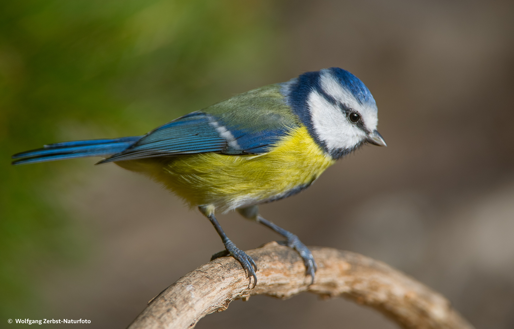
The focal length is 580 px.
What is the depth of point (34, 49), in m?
0.16
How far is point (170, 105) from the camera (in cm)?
19.2
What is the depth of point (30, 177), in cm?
17.4
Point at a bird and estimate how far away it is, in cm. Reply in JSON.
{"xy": [246, 149], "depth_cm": 17.1}
